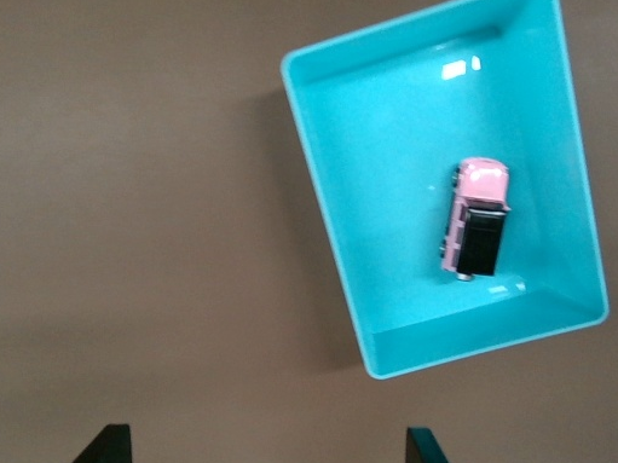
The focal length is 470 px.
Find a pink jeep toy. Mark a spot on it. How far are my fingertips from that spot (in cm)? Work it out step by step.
Where the fingertips would meet: at (273, 438), depth ≈ 16.4 cm
Pink jeep toy: at (479, 208), depth ≈ 48.5 cm
Forward = object depth - fingertip depth = 48.5 - 16.4 = 32.1 cm
Right of the fingertips ≈ 19.3 cm
Down from the fingertips ≈ -12.1 cm
Distance = √(forward² + right² + down²) = √(32.1² + 19.3² + (-12.1)²) = 39.4 cm
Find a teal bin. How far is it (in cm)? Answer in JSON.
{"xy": [410, 96], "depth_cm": 50.8}
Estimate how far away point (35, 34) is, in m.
0.505
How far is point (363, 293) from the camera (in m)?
0.553
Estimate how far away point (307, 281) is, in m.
0.554
